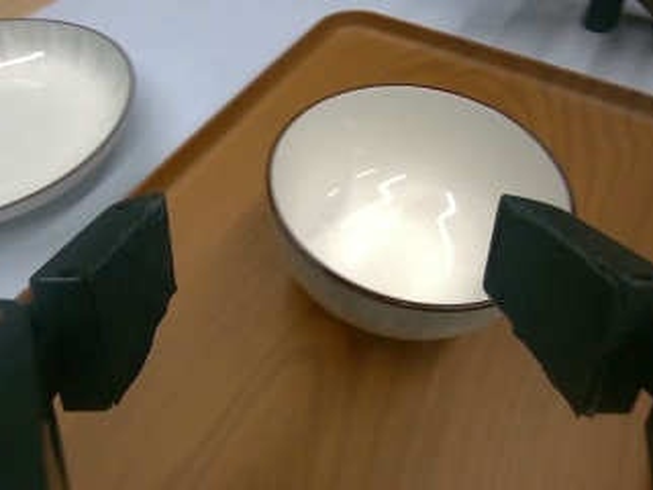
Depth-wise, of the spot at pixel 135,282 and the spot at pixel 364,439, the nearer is the spot at pixel 135,282.
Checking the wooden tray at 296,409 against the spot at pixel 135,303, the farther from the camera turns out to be the wooden tray at 296,409.
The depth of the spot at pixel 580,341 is 8.1 cm.
